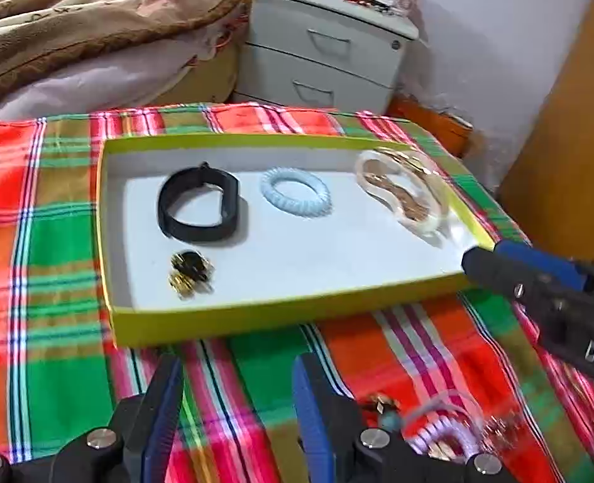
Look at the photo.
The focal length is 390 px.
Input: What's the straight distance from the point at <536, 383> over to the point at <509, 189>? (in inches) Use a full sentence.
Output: From the point at <536, 383> to the point at <509, 189> it is 51.2 inches.
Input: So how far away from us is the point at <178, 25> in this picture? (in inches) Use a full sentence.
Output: From where the picture was taken, the point at <178, 25> is about 22.8 inches away.
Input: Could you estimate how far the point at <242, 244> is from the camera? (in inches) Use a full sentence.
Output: The distance from the camera to the point at <242, 244> comes out to 9.7 inches.
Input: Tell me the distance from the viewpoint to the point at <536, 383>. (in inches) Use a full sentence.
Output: The camera is separated from the point at <536, 383> by 9.5 inches.
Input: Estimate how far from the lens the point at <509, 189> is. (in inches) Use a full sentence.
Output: The distance from the camera to the point at <509, 189> is 52.3 inches.
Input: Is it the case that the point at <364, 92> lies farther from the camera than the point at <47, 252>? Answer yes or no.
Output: yes
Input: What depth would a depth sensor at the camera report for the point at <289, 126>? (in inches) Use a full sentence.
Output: In this image, the depth of the point at <289, 126> is roughly 15.0 inches.
